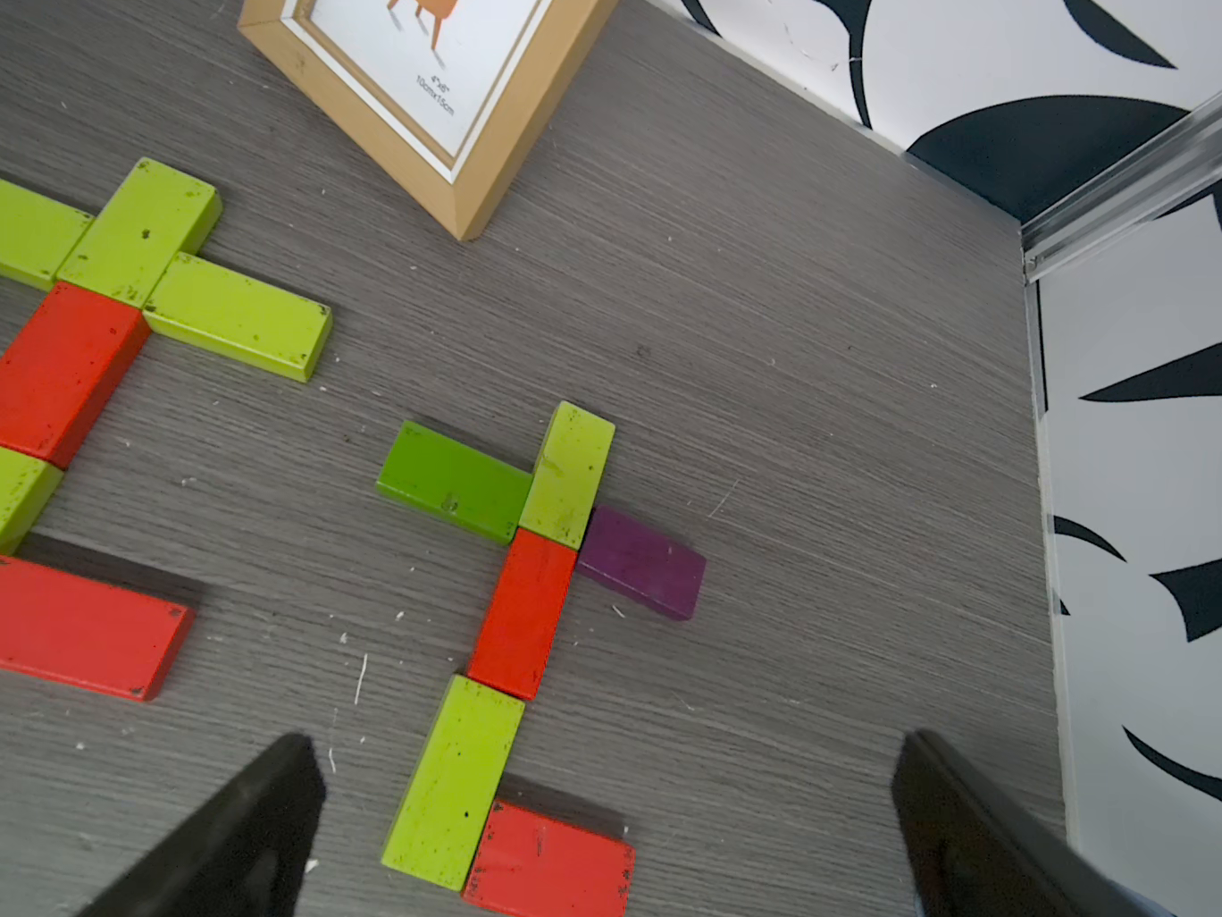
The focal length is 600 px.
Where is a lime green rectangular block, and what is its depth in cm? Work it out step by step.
Location: (445, 806)
Endpoints: (416, 768), (493, 796)
Size in pixels = sqrt((493 - 416)**2 + (796 - 768)**2) = 82 px
Actual size ~ 3.0 cm
Depth = focal length * actual size / size in pixels = 600 * 3.0 / 82 = 22.0 cm
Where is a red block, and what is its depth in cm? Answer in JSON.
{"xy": [34, 620], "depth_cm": 19.2}
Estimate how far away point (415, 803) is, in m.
0.21
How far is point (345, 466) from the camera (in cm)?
25.1
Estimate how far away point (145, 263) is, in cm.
23.5
